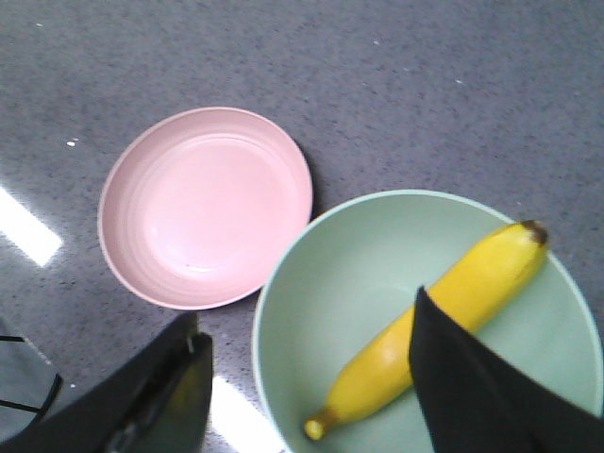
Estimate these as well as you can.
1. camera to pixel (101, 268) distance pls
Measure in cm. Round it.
43 centimeters
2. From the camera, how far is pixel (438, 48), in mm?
475 millimeters
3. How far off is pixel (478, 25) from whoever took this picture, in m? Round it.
0.48 meters
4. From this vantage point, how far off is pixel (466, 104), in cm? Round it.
44 centimeters
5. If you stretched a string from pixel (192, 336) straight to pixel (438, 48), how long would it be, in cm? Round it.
45 centimeters
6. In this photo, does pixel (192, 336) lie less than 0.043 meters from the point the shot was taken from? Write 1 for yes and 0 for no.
0
